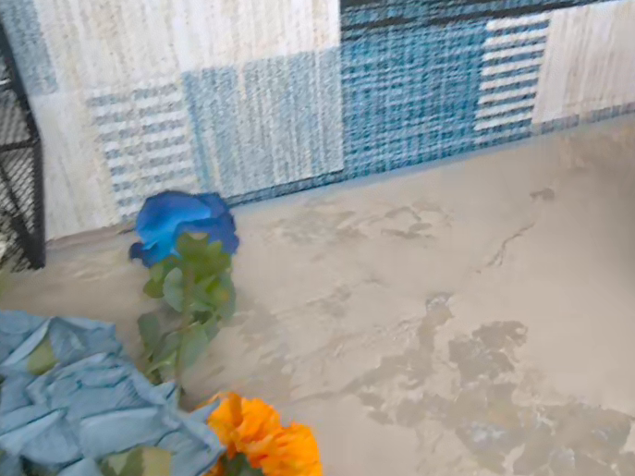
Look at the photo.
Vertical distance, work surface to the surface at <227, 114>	0.063 m.
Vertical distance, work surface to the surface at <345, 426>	0.000 m.
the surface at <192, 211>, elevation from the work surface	0.067 m.
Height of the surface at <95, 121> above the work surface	0.076 m.
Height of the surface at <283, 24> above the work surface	0.125 m.
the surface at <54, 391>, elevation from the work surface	0.118 m.
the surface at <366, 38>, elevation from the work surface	0.105 m.
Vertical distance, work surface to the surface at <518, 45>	0.078 m.
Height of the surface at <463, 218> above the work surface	0.000 m.
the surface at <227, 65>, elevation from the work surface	0.101 m.
